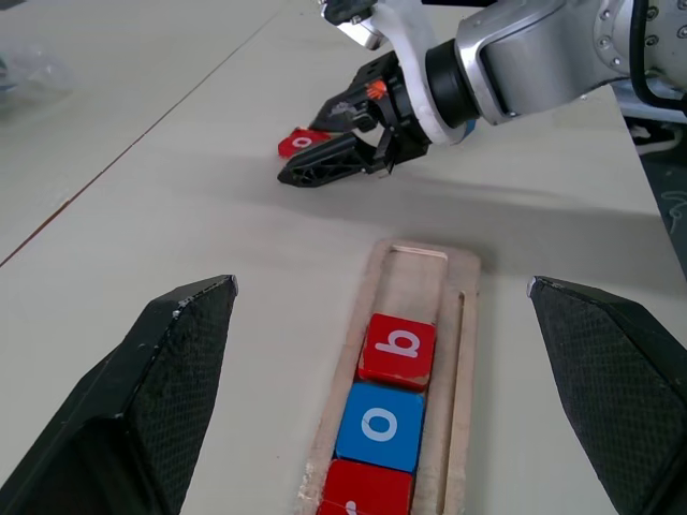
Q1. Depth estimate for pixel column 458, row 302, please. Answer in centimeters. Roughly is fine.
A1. 22

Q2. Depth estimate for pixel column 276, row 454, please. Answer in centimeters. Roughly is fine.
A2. 17

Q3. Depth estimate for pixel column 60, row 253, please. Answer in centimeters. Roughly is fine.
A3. 24

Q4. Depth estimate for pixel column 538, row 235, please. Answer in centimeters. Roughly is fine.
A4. 26

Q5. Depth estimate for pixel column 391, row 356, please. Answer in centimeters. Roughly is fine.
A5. 19

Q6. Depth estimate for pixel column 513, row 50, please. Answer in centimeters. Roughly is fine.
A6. 20

